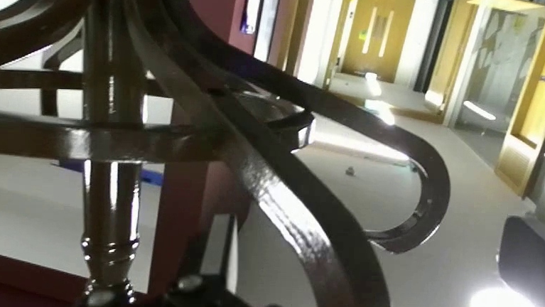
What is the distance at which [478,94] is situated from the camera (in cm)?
801.0

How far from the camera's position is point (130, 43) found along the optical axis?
326 mm

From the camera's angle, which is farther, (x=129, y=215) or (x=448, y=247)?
(x=448, y=247)

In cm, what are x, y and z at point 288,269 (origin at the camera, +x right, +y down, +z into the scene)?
(9.1, 67.1, 277.4)

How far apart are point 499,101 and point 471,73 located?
2.660 feet

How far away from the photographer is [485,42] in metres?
7.938

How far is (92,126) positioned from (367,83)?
8.291 metres

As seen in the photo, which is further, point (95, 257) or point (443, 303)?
point (443, 303)

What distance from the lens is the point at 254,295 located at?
2453 mm

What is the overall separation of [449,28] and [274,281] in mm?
6736

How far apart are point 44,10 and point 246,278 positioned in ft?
7.907

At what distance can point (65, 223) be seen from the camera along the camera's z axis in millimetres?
2350

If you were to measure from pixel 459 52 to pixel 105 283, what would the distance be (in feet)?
27.416

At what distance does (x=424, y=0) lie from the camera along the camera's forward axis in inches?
314.83

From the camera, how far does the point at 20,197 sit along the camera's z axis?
2504 mm

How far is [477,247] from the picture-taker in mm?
3723

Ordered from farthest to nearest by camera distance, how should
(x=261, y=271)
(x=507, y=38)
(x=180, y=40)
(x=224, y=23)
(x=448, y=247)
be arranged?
(x=507, y=38) → (x=448, y=247) → (x=261, y=271) → (x=224, y=23) → (x=180, y=40)

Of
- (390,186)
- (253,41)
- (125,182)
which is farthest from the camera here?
(390,186)

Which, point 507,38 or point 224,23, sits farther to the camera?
point 507,38

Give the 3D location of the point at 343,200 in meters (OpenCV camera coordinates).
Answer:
(0.599, 0.394, 4.079)

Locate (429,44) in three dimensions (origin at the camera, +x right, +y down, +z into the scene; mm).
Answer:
(2603, -1802, 8127)

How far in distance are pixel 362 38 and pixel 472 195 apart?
13.507 feet

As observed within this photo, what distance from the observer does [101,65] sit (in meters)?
0.327
